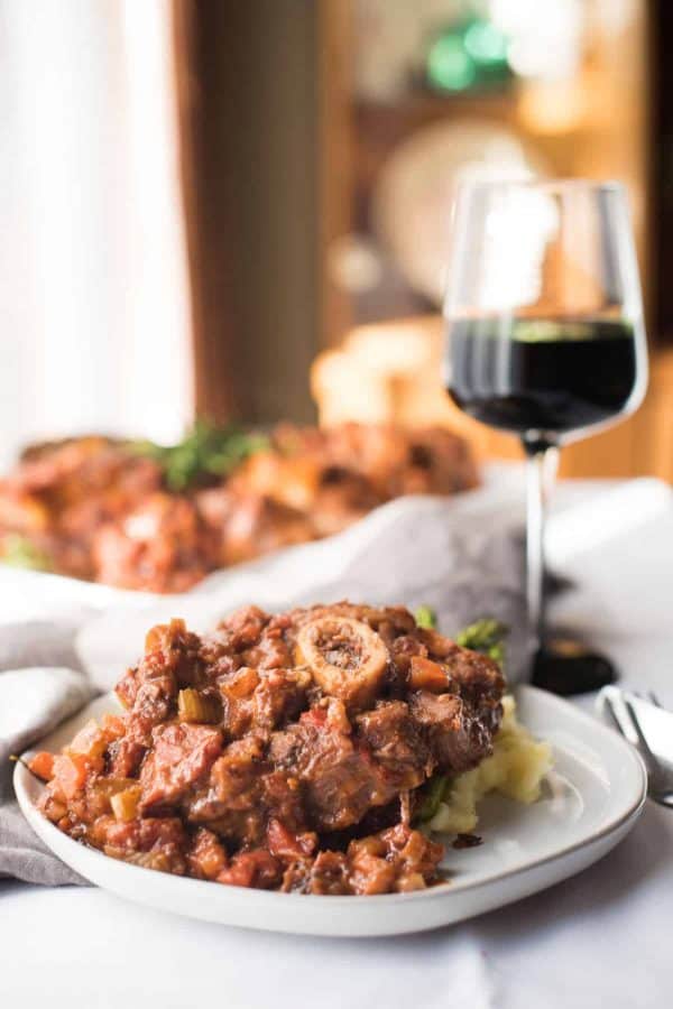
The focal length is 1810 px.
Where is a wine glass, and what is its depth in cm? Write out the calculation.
Location: (547, 345)
Endpoints: (538, 184), (561, 691)
Size in the image = √((561 − 538)² + (691 − 184)²) = 508 px
Actual size ≈ 26.3 cm
Distance from the camera = focal length × actual size ÷ size in the image = 1810 × 26.3 ÷ 508 = 93.7 cm
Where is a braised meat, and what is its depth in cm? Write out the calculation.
Location: (279, 750)
Endpoints: (40, 801), (501, 710)
Size in the image = √((501 − 40)² + (801 − 710)²) = 470 px
Actual size ≈ 17.0 cm
Distance from the camera = focal length × actual size ÷ size in the image = 1810 × 17.0 ÷ 470 = 65.5 cm
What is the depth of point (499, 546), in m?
1.014
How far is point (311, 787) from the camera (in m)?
0.643
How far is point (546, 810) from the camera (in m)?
0.688
